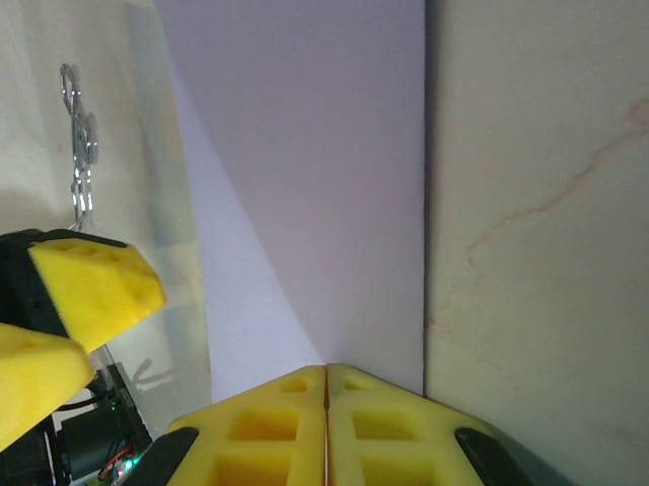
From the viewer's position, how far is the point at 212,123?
0.427 ft

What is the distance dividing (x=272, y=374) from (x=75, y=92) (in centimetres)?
37.6

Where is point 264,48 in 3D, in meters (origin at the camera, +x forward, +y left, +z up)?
(0.099, 0.015, 0.049)

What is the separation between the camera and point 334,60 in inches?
3.16

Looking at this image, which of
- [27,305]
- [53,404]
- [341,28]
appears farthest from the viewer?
[27,305]

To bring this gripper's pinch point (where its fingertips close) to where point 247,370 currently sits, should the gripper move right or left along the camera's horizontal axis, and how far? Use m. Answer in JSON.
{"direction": "left", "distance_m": 0.028}

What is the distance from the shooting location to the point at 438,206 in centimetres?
6.7

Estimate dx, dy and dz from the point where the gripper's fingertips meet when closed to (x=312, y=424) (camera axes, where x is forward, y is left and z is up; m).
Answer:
(-0.029, 0.003, 0.004)

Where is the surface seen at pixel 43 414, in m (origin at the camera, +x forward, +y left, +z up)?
(0.120, 0.085, -0.053)

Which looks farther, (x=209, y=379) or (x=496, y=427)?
(x=209, y=379)

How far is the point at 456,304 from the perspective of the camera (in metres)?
0.067

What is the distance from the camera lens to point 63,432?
405 mm

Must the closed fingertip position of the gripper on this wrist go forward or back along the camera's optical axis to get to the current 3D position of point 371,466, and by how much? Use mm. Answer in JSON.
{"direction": "back", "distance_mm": 36}

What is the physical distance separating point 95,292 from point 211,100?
0.107 metres

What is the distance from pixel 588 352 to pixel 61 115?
701 millimetres

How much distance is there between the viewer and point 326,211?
91 mm

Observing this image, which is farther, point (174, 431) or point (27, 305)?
point (27, 305)

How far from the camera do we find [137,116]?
0.218 meters

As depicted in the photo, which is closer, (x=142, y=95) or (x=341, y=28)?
(x=341, y=28)

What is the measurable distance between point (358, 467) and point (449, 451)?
1.4 centimetres

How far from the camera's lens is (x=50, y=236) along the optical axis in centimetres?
19.0

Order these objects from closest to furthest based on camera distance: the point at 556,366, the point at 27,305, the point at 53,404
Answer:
the point at 556,366 → the point at 53,404 → the point at 27,305

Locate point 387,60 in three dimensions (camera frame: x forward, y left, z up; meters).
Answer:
(0.069, -0.011, 0.032)

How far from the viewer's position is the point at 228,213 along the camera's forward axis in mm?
132

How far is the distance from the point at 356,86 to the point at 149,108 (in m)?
0.158

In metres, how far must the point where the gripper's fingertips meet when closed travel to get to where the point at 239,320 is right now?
0.057
